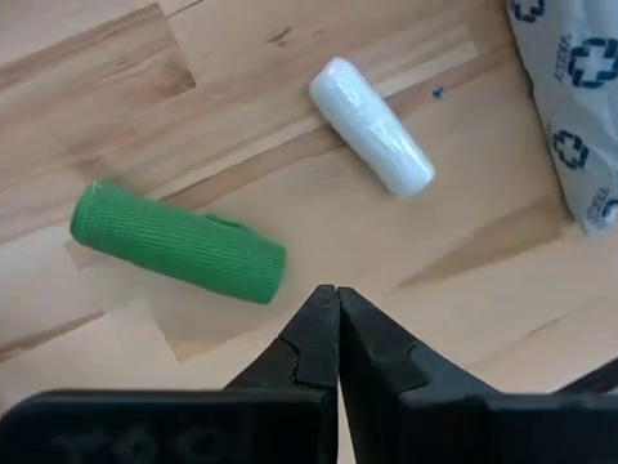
If columns are counted from the image's right edge, is the white tube at 372,126's column number minus the green tube at 177,242's negative or positive?
Answer:
negative
If someone looks at this photo as it is, which side, right or left, should they search for the green tube at 177,242?
Answer:
left
